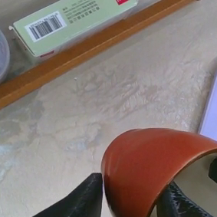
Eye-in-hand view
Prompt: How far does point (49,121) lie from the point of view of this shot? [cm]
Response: 31.8

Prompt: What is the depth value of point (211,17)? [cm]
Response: 37.6

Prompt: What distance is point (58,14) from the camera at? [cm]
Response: 27.2

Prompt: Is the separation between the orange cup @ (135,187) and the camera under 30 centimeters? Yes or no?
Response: Yes

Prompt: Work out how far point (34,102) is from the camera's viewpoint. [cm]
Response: 31.7

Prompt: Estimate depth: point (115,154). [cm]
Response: 14.7

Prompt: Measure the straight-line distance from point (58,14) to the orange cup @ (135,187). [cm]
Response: 19.7

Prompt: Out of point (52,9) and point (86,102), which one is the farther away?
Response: point (86,102)

